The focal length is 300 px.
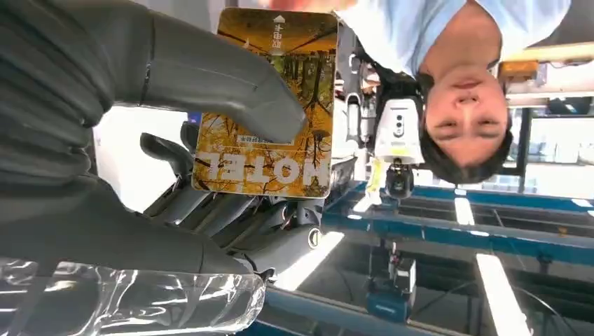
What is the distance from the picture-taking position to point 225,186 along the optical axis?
0.12 m

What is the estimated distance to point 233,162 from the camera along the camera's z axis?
0.12 m

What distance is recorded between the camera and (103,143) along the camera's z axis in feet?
7.15

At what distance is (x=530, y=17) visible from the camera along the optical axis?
21.32 inches

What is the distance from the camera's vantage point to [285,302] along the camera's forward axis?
6.463ft

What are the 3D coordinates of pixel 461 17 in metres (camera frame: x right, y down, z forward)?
(0.305, -0.285, 0.559)

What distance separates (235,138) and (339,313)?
6.307 feet

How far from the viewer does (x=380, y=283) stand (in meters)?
1.81

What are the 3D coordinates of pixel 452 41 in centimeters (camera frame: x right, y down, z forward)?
(29.7, -24.6, 57.5)

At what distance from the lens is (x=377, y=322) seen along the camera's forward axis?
1.74m

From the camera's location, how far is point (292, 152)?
0.390 feet

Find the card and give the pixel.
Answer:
(315, 105)
